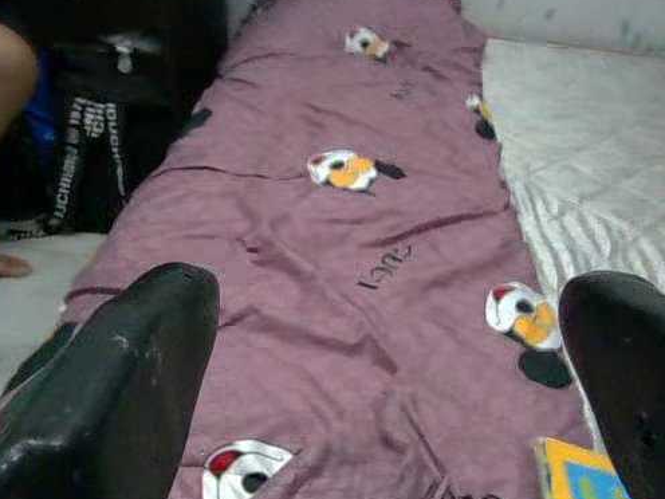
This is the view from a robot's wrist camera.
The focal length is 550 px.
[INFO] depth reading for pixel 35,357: 50cm
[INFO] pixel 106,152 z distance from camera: 113cm
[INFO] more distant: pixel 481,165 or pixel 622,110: pixel 622,110
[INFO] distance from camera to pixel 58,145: 112cm
